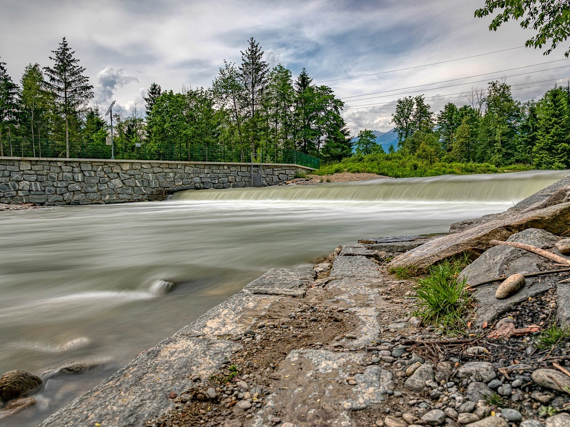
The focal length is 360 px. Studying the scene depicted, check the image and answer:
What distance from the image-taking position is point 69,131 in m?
36.7

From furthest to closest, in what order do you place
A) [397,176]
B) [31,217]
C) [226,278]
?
[397,176] > [31,217] > [226,278]

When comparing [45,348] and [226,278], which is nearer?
[45,348]

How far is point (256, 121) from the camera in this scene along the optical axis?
29106mm

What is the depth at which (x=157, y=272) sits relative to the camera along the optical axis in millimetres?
4751

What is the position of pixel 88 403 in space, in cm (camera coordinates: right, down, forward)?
(-86, 83, 153)

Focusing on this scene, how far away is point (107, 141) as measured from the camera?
75.0ft

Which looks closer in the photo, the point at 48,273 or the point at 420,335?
the point at 420,335

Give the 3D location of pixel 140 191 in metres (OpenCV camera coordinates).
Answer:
(-9.10, -1.39, 22.47)

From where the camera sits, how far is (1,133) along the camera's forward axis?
32844mm

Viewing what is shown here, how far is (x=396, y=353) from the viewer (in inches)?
70.0

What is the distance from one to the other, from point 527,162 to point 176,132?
43369mm

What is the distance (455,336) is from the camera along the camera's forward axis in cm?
187

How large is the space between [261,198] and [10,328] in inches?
639

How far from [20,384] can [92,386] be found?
0.37 meters

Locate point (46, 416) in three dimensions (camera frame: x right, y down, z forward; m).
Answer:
(-1.20, 1.02, 1.75)

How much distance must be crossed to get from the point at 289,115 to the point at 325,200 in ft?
88.5

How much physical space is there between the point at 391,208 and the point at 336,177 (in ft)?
44.2

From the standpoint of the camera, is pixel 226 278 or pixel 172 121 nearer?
pixel 226 278

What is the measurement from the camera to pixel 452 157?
169 feet

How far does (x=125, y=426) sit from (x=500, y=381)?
1442mm

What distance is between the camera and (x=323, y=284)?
3.23 m

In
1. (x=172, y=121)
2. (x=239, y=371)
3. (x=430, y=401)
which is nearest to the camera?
(x=430, y=401)
